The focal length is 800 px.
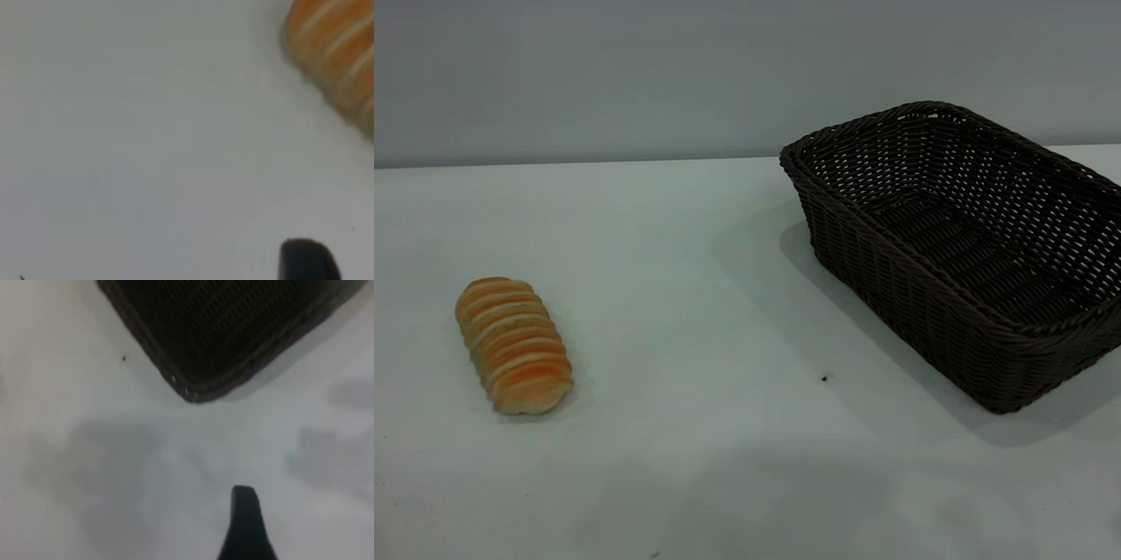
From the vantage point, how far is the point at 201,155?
0.482 metres

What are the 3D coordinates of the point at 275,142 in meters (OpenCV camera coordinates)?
(0.053, 0.002, 0.483)

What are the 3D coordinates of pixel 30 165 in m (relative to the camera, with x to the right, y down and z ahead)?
(-0.093, 0.015, 0.483)

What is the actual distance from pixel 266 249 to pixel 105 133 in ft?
0.387

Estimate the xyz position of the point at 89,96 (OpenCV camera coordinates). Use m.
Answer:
(-0.060, -0.027, 0.495)

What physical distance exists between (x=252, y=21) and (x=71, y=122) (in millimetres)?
130

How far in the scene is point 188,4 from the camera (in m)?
0.510

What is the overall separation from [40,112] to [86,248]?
0.292ft

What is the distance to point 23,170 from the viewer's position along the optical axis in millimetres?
483

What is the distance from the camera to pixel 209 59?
0.500 meters

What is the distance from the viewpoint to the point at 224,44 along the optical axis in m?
0.502

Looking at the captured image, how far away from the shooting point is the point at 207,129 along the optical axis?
0.487 meters

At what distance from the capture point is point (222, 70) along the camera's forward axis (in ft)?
1.632

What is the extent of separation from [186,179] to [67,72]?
0.101m

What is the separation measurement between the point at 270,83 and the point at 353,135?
0.194 feet

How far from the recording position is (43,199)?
1.566ft

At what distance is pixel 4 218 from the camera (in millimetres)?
475

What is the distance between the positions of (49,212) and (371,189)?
7.45 inches
